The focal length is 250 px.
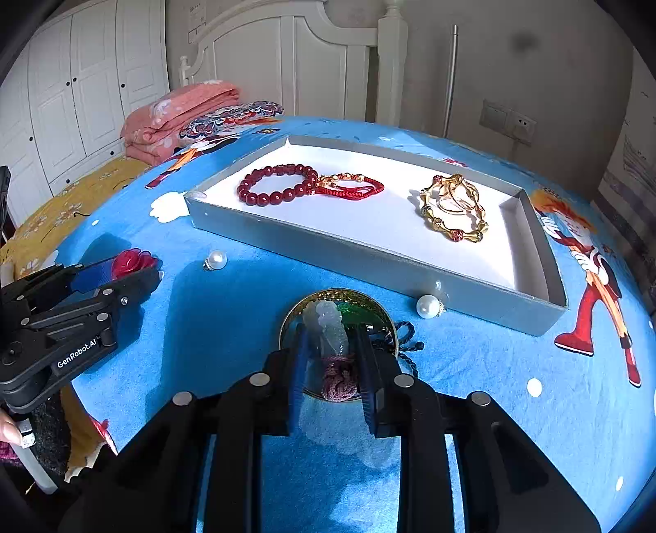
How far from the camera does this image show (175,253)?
0.180 m

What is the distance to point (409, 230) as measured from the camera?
0.193 metres

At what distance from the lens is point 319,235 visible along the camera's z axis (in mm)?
144

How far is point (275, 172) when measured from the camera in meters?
0.260

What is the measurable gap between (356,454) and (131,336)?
151mm

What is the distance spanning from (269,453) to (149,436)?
63 millimetres

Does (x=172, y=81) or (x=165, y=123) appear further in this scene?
(x=172, y=81)

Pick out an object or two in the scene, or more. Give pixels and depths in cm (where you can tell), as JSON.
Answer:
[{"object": "gold bangle", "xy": [338, 295]}, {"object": "pale jade pendant", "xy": [326, 324], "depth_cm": 11.2}, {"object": "grey tray", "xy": [369, 250], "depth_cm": 13.6}]

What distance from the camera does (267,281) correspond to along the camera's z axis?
6.27 inches

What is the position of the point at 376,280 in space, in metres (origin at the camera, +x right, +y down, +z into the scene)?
(0.028, 0.006, 0.152)

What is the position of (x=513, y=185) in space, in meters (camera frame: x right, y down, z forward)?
(0.196, -0.091, 0.207)

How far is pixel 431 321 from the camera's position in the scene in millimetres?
137

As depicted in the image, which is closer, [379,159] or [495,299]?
[495,299]

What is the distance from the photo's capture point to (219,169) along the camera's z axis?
0.298 m

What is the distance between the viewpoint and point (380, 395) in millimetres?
68

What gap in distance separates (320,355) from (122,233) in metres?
0.257

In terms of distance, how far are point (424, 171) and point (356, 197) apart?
9.2 centimetres

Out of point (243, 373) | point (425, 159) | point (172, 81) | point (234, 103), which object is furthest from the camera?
point (172, 81)
